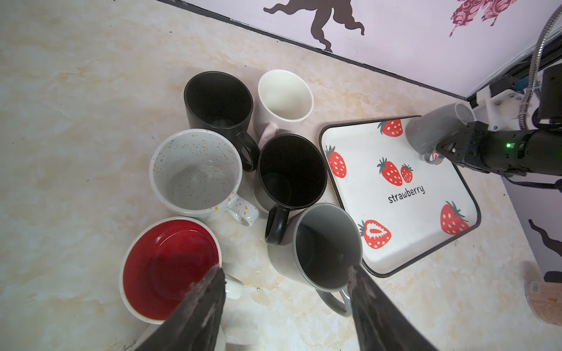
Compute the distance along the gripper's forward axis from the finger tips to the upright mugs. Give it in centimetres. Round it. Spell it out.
Nineteen centimetres
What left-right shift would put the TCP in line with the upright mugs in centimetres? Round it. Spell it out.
Thirteen centimetres to the left
